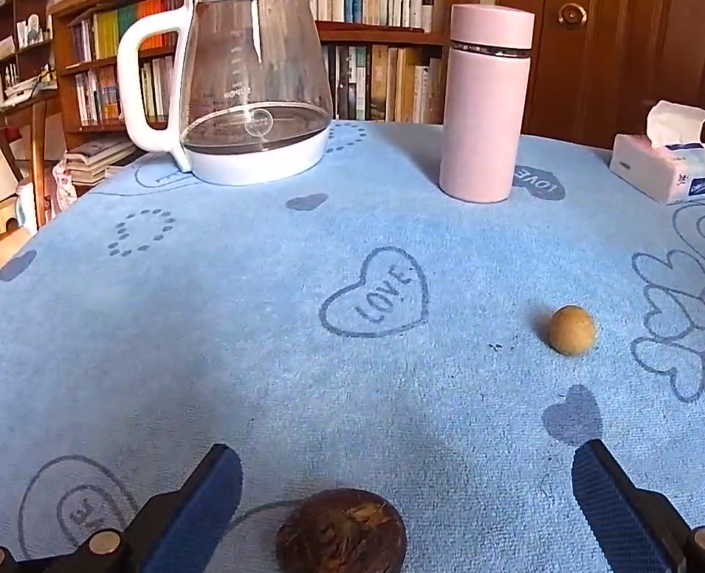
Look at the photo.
The depth of point (x=421, y=497) is 15.8 centimetres.
The depth of point (x=273, y=233) is 31.2 centimetres.
The depth of point (x=334, y=317) is 24.3 centimetres.
The depth of point (x=40, y=144) is 153.7 centimetres.
